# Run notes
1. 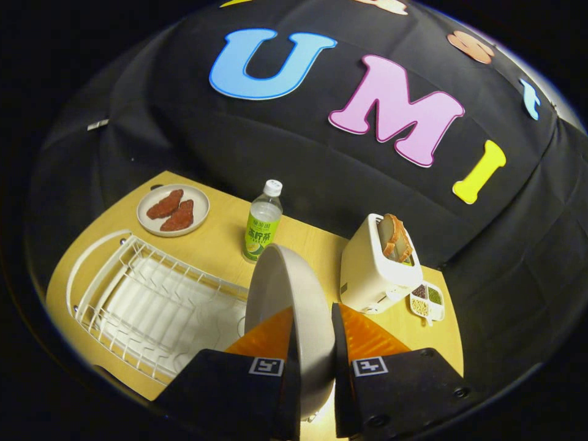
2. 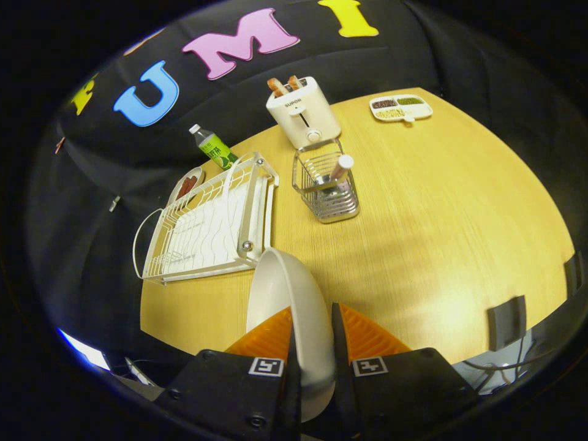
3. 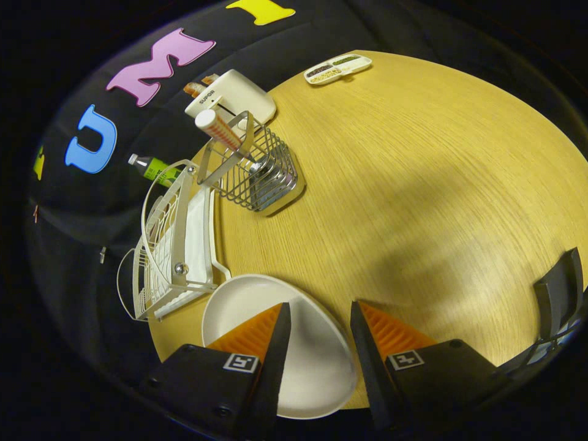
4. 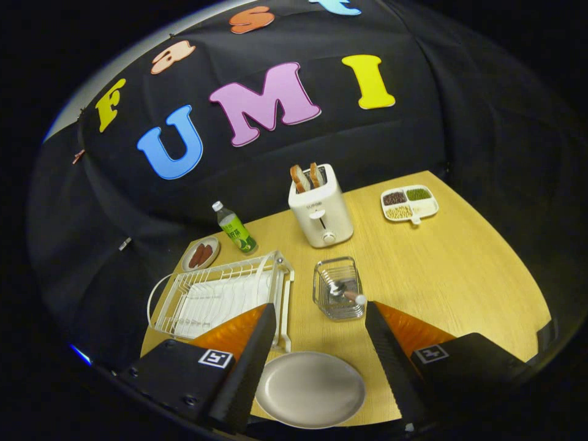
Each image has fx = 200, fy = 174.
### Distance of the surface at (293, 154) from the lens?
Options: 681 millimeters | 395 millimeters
681 millimeters

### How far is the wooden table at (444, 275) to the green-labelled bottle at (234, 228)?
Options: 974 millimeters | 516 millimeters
516 millimeters

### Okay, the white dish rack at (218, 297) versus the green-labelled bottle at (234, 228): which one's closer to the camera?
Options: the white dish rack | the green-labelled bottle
the white dish rack

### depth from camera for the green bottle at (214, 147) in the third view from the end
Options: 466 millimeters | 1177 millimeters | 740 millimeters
466 millimeters

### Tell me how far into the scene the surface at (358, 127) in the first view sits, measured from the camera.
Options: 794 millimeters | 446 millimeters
446 millimeters

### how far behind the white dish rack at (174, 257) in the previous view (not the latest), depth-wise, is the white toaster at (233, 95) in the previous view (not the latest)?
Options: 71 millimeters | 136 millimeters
71 millimeters

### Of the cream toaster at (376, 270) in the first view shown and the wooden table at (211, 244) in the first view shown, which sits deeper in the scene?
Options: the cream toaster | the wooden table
the wooden table

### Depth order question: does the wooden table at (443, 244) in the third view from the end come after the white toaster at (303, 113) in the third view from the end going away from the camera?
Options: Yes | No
No

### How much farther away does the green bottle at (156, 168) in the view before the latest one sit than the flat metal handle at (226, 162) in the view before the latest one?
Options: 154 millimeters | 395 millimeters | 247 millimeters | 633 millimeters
247 millimeters

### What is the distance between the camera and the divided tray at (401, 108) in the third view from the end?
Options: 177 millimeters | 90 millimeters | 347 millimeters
347 millimeters

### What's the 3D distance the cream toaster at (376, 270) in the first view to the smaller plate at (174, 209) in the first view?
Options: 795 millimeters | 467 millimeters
467 millimeters

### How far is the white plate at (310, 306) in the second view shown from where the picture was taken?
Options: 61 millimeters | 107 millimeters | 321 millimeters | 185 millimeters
107 millimeters

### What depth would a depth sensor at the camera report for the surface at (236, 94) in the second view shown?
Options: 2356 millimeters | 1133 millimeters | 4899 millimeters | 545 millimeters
545 millimeters

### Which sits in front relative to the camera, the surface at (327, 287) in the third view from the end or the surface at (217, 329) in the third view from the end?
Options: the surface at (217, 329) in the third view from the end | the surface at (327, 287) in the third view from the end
the surface at (327, 287) in the third view from the end

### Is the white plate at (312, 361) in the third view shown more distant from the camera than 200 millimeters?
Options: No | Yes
No

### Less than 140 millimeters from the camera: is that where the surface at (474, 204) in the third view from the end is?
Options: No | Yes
No

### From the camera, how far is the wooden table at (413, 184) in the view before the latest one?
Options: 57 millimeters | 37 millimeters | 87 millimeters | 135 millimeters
135 millimeters

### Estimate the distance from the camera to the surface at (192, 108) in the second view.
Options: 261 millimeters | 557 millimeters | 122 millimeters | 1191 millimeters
557 millimeters

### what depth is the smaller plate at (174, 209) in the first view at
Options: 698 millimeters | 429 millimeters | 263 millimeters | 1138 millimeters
429 millimeters

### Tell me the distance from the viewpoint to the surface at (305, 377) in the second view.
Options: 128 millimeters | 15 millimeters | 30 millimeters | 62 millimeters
62 millimeters

